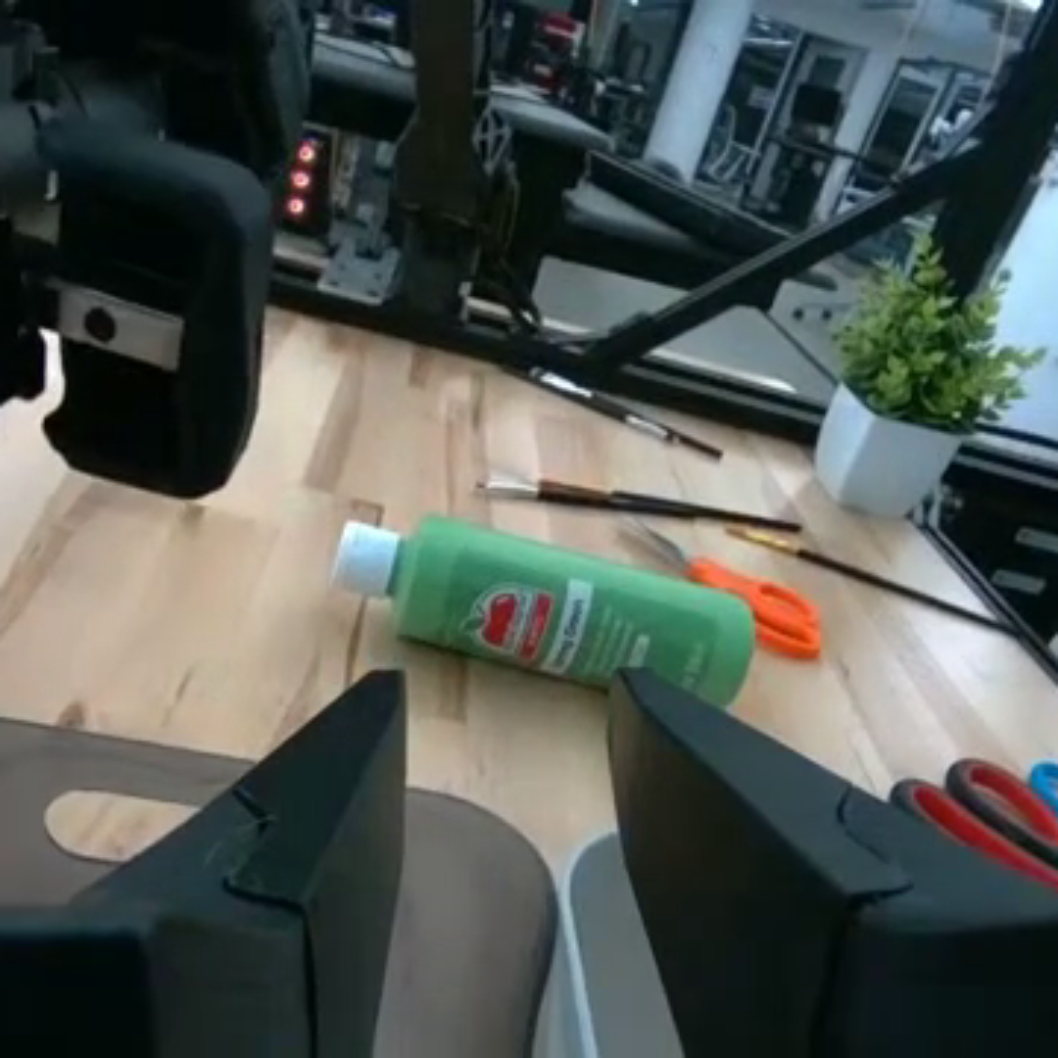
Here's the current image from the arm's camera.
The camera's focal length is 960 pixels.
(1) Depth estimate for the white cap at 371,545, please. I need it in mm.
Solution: 367
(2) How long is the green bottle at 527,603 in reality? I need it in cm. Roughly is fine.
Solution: 16
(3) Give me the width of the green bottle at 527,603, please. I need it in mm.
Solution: 48
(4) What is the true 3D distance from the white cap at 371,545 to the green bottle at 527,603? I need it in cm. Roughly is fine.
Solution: 6
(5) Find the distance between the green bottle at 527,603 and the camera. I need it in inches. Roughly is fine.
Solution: 14
